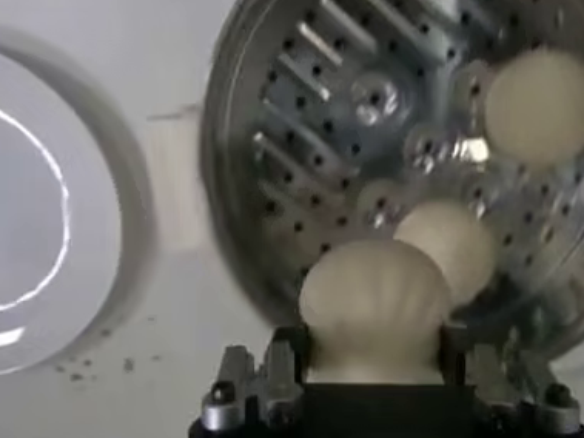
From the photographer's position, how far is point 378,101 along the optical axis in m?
0.348

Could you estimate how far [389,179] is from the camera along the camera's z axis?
1.195 ft

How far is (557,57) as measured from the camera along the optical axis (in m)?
0.320

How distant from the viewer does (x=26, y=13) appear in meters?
0.470

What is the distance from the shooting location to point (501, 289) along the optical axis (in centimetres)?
36.8

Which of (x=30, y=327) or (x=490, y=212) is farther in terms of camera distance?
(x=30, y=327)

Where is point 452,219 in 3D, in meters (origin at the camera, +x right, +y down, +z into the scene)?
(0.110, 0.000, 0.341)

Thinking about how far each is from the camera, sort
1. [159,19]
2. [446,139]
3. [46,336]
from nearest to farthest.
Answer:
1. [446,139]
2. [159,19]
3. [46,336]

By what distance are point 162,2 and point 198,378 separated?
14.92 inches

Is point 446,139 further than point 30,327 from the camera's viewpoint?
No

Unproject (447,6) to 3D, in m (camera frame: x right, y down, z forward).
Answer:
(0.104, -0.141, 0.330)

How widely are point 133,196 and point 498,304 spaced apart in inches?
13.75

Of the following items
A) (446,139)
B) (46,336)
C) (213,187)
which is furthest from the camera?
(46,336)

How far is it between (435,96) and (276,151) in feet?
0.384

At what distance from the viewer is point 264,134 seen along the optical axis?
1.160 ft

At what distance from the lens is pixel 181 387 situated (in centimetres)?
57.0

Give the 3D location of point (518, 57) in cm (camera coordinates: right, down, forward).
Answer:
(15.6, -11.1, 33.5)

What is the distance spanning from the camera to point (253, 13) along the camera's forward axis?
0.287 meters

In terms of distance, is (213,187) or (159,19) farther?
(159,19)

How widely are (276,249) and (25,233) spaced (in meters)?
0.277

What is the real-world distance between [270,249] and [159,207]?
18.6 cm

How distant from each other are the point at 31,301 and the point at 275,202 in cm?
30.5

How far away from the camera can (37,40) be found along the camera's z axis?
1.562ft
